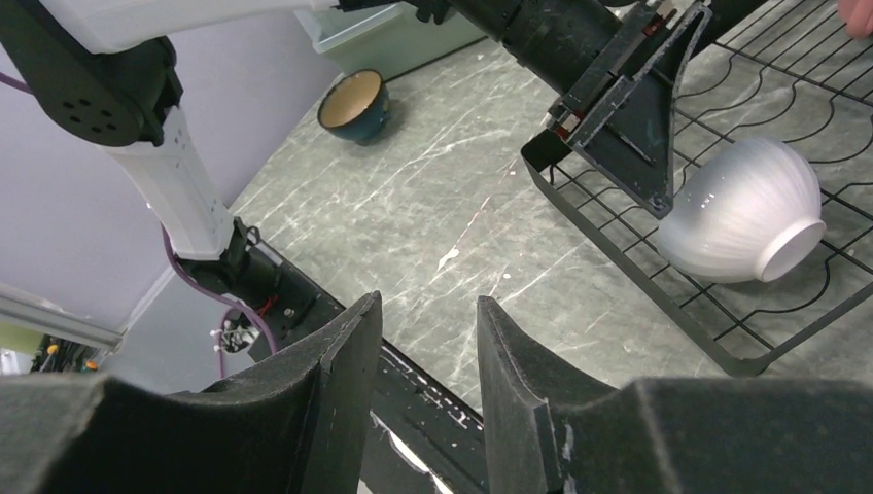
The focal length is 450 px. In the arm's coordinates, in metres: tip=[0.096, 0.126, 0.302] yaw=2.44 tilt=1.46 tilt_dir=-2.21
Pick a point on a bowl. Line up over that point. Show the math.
Bowl: at (740, 231)
Where the gripper would land: (607, 438)
Gap right in the picture ≈ 0.128 m
Gap up in the picture ≈ 0.106 m
Picture right, in the arm's axes = (cos(yaw), sin(yaw)) = (cos(2.44), sin(2.44)) = (-0.764, 0.645)
Picture up, in the arm's axes = (-sin(yaw), cos(yaw)) = (-0.645, -0.764)
Move = gap right × picture right + gap up × picture up = 0.128 × (-0.764, 0.645) + 0.106 × (-0.645, -0.764) = (-0.166, 0.002) m
New position = tip + move = (0.096, 0.126) + (-0.166, 0.002) = (-0.070, 0.128) m
Length of the move = √((-0.166)² + 0.002²) = 0.166 m
Lined up before moving (within 0.02 m)? 0.166 ≥ 0.02, so no
